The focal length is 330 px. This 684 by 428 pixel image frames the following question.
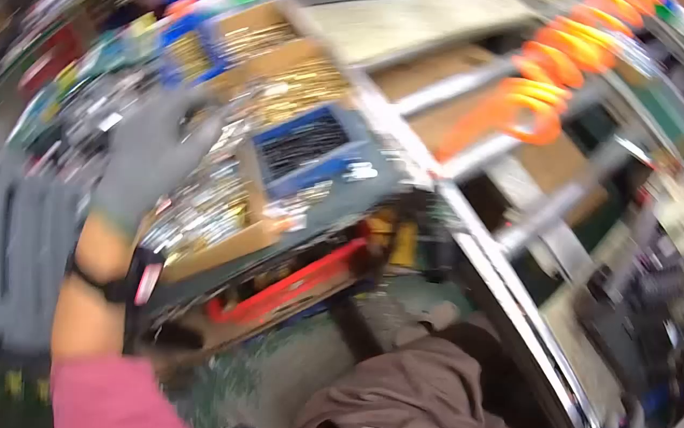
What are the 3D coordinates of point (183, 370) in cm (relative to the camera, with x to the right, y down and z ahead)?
(-57.8, 57.0, 100.9)

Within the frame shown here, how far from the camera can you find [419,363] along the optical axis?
0.485m

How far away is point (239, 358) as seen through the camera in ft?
3.463

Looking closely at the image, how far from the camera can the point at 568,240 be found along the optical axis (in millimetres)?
633

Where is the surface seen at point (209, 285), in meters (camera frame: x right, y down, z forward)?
(-0.175, 0.094, 0.406)

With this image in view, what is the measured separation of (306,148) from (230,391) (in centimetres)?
97.8

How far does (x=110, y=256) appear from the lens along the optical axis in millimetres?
216

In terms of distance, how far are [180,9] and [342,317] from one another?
1.068 m

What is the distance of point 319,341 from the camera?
1.078m

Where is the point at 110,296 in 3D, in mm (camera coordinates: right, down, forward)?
(-202, 73, 231)

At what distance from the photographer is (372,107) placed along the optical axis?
540 millimetres

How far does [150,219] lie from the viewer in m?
0.419

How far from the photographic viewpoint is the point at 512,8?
70.7cm

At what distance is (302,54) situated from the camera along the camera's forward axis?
0.522m
